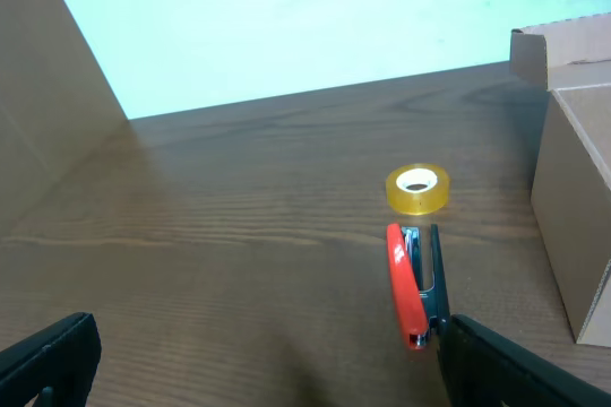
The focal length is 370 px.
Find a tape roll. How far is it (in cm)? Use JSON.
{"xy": [418, 182], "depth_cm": 34.3}
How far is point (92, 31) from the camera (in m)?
0.646
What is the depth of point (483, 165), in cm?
35.6
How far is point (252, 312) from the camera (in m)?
0.296
